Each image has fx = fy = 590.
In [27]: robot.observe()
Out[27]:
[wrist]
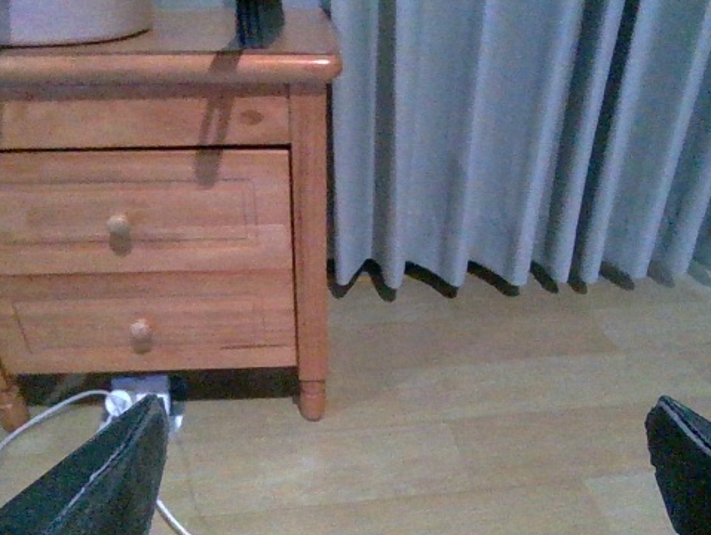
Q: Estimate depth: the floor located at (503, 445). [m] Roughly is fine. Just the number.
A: 0.85
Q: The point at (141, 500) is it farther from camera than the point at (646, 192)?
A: Nope
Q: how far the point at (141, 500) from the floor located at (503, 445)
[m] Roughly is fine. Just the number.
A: 0.83
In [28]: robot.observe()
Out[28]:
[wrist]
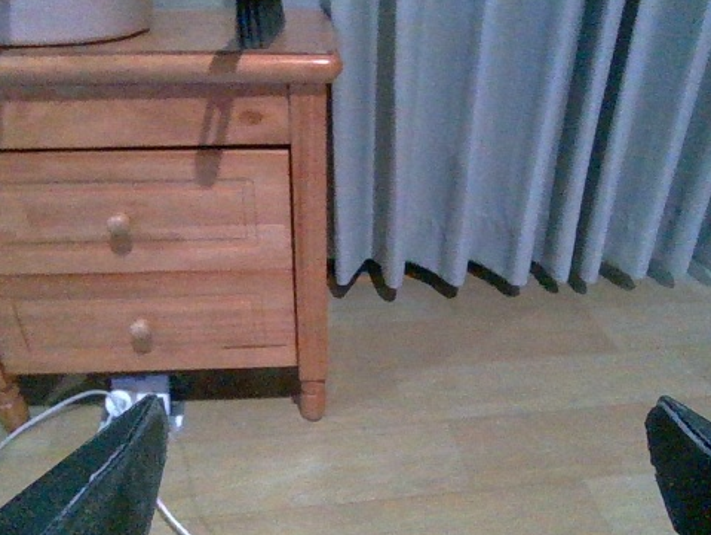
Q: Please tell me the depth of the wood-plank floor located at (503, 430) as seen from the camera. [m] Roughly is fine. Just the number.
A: 0.88
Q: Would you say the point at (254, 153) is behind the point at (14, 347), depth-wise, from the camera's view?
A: Nope
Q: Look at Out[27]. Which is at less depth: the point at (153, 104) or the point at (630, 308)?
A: point at (153, 104)
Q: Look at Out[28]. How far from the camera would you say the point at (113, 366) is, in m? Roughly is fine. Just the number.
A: 0.74
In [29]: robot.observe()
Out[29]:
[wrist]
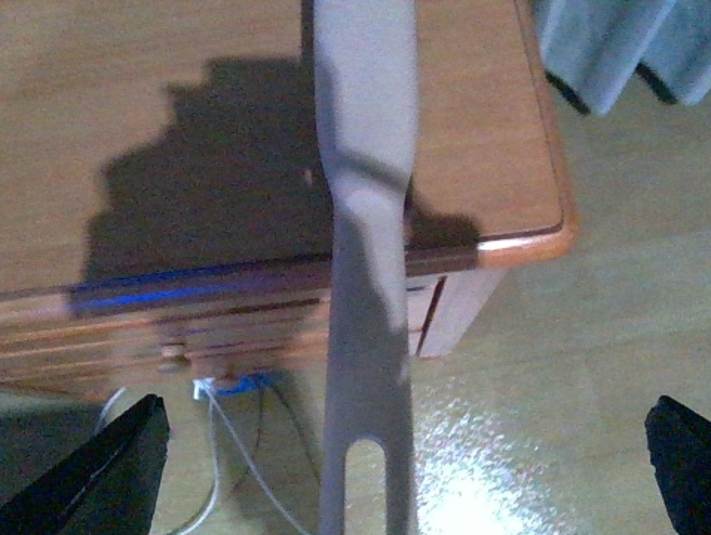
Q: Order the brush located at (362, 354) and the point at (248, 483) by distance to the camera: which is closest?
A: brush located at (362, 354)
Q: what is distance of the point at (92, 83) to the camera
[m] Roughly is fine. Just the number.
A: 0.28
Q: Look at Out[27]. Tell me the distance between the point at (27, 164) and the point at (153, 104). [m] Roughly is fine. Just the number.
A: 0.16
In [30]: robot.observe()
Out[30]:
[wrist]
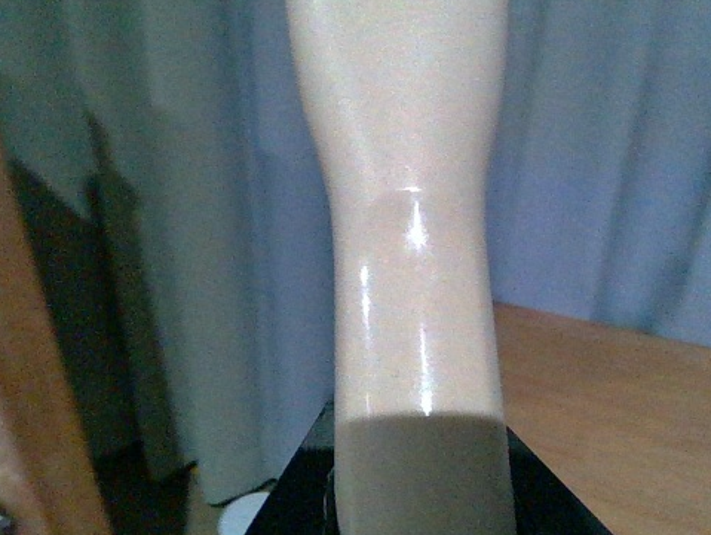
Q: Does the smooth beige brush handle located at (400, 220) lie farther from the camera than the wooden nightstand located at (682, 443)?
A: Nope
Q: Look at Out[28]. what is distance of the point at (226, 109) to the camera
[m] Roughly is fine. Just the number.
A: 0.60
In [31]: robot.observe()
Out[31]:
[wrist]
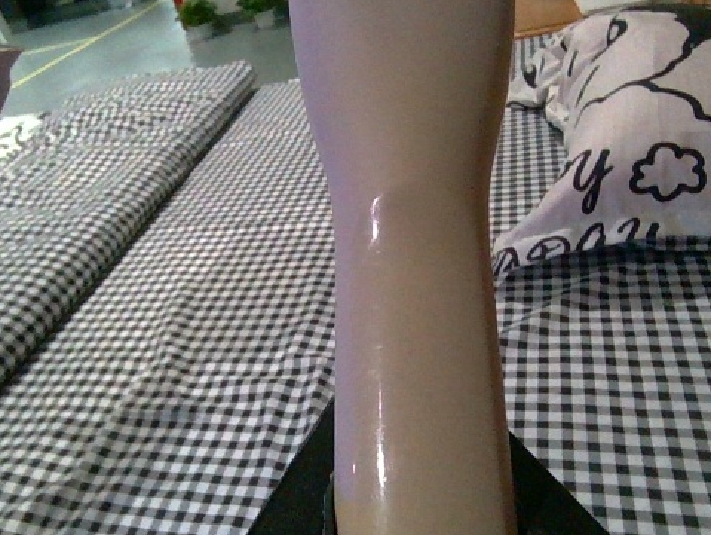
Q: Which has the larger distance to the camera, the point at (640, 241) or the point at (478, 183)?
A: point at (640, 241)
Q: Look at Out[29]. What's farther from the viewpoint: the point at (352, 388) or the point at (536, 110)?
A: point at (536, 110)
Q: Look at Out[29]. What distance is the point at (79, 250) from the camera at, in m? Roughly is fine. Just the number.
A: 0.26
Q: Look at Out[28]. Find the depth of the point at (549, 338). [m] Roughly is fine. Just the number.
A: 1.06
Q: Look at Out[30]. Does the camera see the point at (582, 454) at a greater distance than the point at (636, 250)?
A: Nope
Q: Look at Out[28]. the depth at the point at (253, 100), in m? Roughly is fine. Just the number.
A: 0.60
